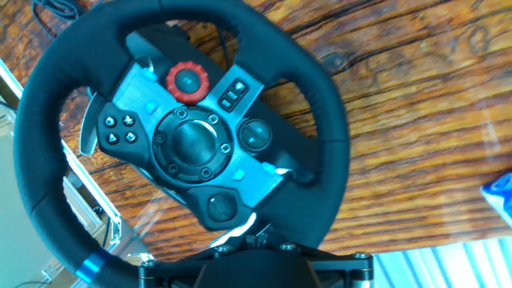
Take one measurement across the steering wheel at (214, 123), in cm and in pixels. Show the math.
Real size ≈ 27.1 cm
Opposite edges: (15, 168), (339, 95)
Size in pixels = √((339 - 15)² + (168 - 95)²) = 332 px
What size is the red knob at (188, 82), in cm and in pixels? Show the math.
Real size ≈ 3.6 cm
Opposite edges: (174, 66), (202, 98)
Size in pixels = √((202 - 174)² + (98 - 66)²) = 43 px
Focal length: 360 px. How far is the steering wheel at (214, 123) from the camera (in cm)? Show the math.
Depth = focal length × real size / size in pixels = 360 × 27.1 / 332 = 29.4 cm
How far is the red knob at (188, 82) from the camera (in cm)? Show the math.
Depth = focal length × real size / size in pixels = 360 × 3.6 / 43 = 30.1 cm
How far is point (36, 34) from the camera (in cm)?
53.5
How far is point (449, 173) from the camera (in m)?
0.428
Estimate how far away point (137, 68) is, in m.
0.313
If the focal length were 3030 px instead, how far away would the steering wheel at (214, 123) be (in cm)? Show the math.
Depth = focal length × real size / size in pixels = 3030 × 27.1 / 332 = 247.3 cm
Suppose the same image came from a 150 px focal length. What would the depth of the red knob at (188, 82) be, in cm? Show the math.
Depth = focal length × real size / size in pixels = 150 × 3.6 / 43 = 12.6 cm
